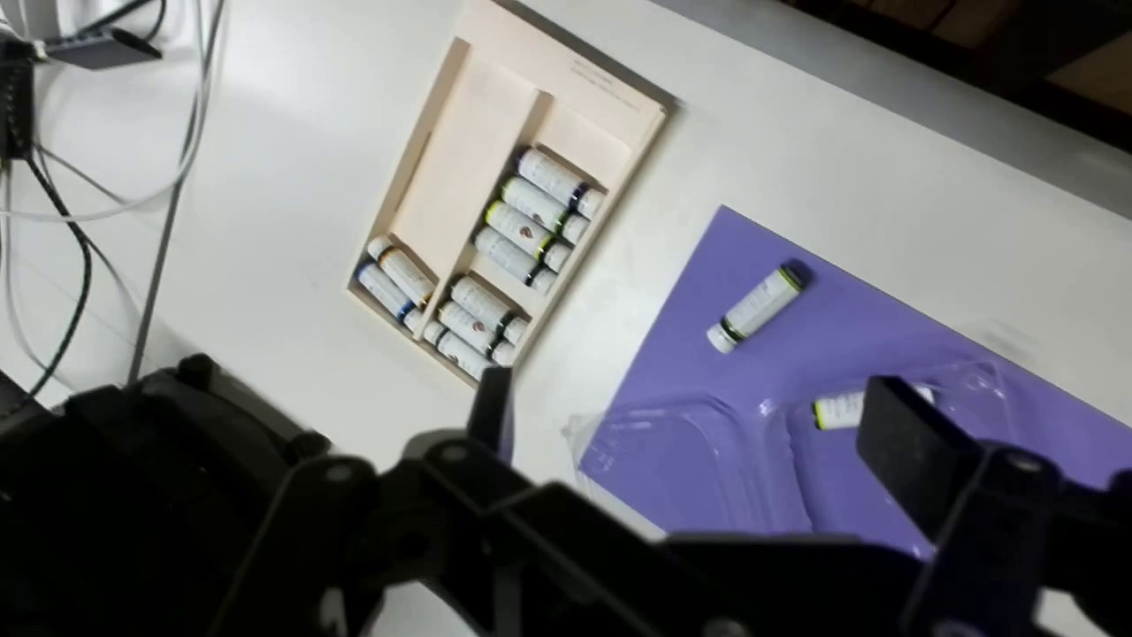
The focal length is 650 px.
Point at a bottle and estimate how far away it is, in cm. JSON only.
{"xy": [757, 309], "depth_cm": 47.8}
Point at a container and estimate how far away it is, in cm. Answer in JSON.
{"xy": [828, 481], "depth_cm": 49.5}
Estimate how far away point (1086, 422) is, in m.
0.431
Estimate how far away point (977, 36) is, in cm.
43.1
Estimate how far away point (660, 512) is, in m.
0.552
